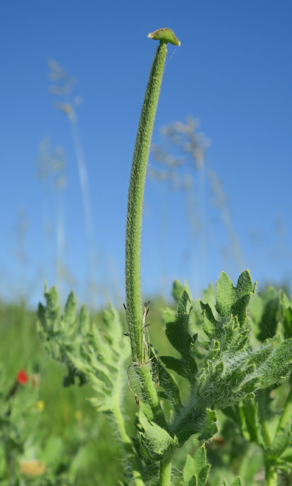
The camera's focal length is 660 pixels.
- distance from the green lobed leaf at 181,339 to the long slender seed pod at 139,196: 6.0 cm
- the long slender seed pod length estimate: 9.3 cm
